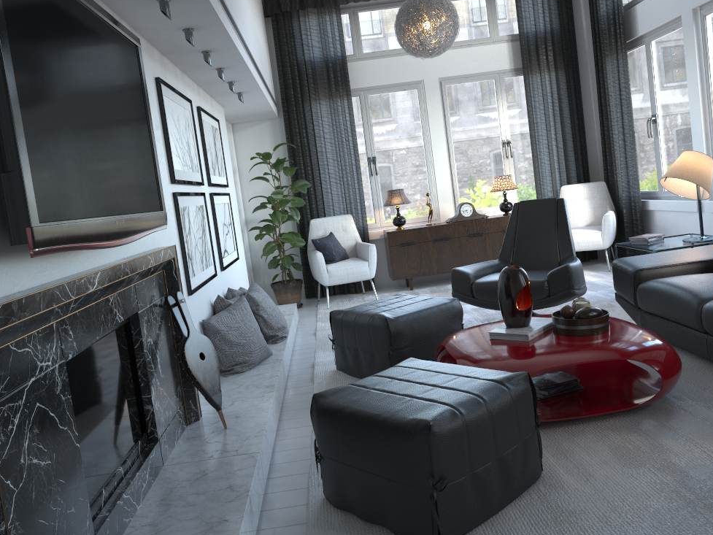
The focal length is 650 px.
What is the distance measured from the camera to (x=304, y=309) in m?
6.16

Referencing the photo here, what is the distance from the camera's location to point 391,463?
1940 millimetres

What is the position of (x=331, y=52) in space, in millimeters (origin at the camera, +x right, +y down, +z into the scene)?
(-251, -2175, 6455)

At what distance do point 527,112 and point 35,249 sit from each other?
5966mm

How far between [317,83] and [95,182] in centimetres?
494

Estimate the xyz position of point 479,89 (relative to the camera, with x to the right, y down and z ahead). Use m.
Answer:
(1.28, -1.85, 6.68)

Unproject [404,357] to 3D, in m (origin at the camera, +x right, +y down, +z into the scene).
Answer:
(0.25, 0.47, 3.44)

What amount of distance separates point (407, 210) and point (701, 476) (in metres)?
4.90

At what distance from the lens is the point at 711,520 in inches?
72.8

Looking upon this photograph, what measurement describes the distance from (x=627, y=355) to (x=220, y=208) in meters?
2.89

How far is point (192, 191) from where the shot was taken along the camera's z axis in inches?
145

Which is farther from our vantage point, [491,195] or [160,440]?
[491,195]

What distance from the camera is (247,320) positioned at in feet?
12.1

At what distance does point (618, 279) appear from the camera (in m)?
3.88

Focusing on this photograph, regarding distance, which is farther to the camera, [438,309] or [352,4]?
[352,4]

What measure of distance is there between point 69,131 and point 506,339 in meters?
2.00

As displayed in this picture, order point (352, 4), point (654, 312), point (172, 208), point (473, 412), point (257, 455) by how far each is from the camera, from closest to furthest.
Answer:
point (473, 412)
point (257, 455)
point (172, 208)
point (654, 312)
point (352, 4)

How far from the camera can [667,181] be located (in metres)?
4.42

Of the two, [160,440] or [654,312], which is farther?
[654,312]

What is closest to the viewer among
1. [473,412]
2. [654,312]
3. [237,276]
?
[473,412]

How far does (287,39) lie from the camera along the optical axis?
6.41m

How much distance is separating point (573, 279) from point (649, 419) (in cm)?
143

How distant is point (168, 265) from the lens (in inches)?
107
